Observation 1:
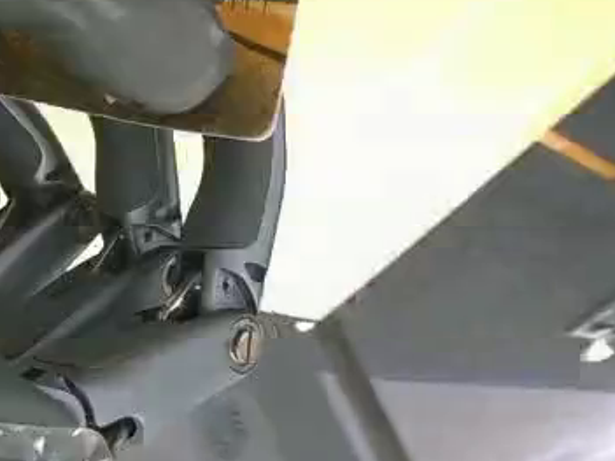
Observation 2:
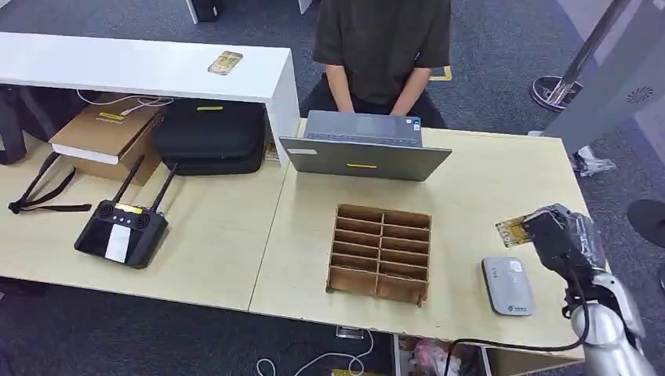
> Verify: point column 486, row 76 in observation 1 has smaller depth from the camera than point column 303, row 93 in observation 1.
No.
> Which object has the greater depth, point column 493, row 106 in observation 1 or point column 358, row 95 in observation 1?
Point column 493, row 106 in observation 1.
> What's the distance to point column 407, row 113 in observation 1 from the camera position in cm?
46.9 cm.
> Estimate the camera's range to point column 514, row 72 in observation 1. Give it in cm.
48.7 cm.
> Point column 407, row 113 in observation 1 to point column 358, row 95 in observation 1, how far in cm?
4.7 cm.
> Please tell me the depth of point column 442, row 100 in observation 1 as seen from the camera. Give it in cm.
47.7 cm.
